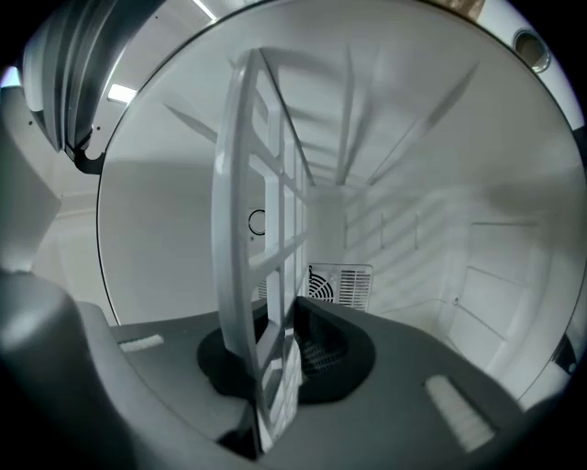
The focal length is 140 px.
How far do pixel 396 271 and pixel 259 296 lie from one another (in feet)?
0.822

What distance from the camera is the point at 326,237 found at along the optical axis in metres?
0.216

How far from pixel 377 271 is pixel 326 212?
128mm

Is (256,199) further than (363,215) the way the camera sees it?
Yes

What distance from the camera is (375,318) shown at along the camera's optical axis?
6.3 centimetres

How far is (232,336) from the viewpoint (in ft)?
0.136

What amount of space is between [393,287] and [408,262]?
0.050m

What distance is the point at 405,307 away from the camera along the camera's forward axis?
19.7 centimetres

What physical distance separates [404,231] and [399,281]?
85 mm

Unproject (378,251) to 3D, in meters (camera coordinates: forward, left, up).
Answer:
(0.200, -0.137, -0.031)

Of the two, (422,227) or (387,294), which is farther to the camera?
(387,294)

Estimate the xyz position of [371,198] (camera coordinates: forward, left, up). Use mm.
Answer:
(195, -123, 53)

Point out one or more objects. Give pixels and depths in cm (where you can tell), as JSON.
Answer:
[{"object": "round fan grille", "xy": [321, 287], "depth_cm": 22.1}, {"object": "white grid shelf", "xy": [248, 229]}]

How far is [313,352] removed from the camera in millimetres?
77

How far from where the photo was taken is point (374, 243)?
0.658ft

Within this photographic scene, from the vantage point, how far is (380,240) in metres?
0.198

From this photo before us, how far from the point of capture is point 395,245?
0.193m
